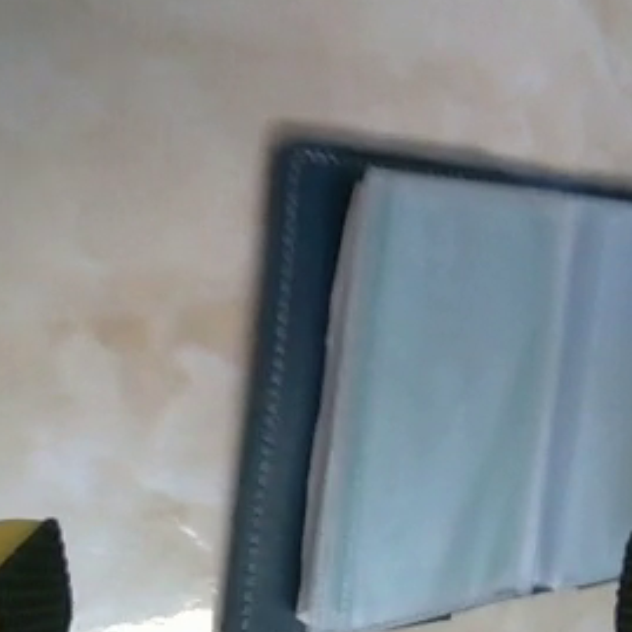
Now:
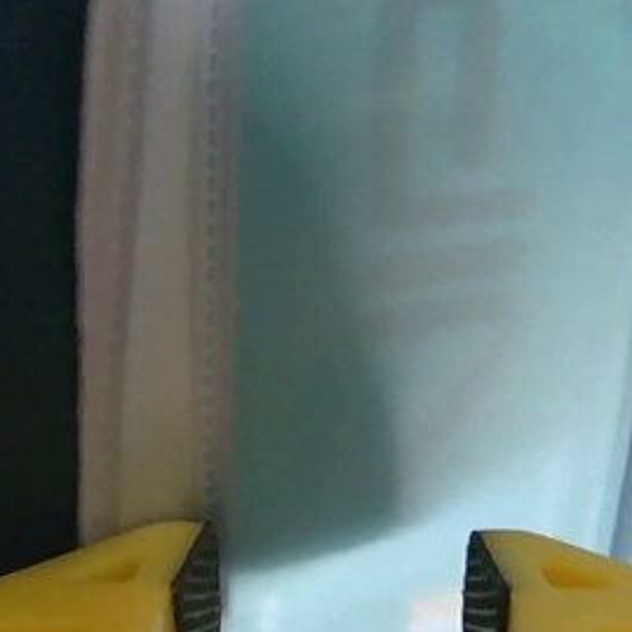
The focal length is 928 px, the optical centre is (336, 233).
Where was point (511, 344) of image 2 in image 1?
[517, 369]
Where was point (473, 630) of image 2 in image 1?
on the gripper
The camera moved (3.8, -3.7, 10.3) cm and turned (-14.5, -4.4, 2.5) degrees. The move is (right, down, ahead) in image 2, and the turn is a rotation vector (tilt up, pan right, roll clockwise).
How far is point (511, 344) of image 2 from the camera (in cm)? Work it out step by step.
Match in image 1: (517, 369)
Lens distortion: small
Corrected for the turn = (517, 369) rotated by (14.5, 4.4, -2.5) degrees = (592, 123)
Shift in y = 123 - 344 = -221 px
Pixels from centre = 123 - 233 = -110 px
Depth = (focal length * move down - pixels from centre * move ahead) / shift = (928 * (-3.7) - (-110) * 10.3) / (-221) = (-3433.6 - (-1133)) / (-221) = -2300.6 / (-221) = 10.4 cm
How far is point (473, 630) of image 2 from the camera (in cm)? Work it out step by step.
Match in image 1: it moves with the camera, so can't triangulate
Depth by eye ≈ 9.1 cm
